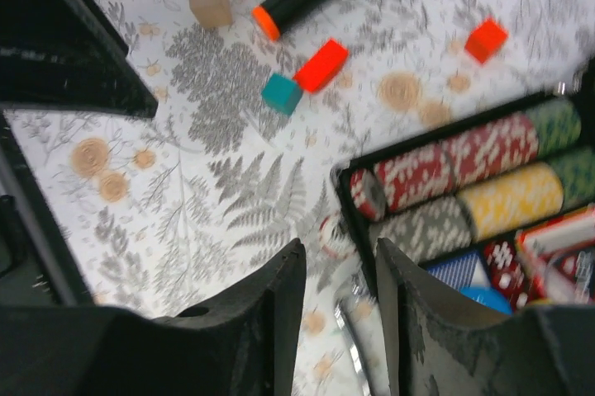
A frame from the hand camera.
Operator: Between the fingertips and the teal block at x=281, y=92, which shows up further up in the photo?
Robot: The teal block at x=281, y=92 is further up in the photo.
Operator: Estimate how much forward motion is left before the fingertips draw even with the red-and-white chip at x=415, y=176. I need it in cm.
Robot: Approx. 10.5 cm.
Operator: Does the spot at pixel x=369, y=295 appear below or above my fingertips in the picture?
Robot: The spot at pixel x=369, y=295 appears below the fingertips in the picture.
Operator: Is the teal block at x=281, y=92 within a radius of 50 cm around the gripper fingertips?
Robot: yes
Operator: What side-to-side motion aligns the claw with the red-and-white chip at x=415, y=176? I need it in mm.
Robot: Looks like 55 mm to the right.
